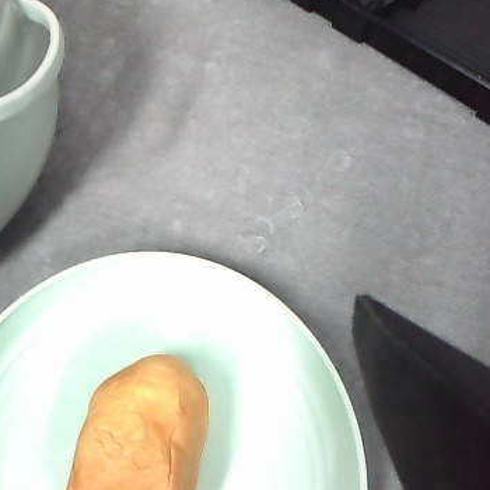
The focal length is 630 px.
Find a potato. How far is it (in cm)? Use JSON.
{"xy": [137, 455], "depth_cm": 25.6}
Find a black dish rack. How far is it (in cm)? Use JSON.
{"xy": [476, 16], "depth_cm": 41.0}
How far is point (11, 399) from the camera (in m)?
0.326
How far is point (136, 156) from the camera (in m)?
0.400
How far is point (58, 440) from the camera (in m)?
0.316
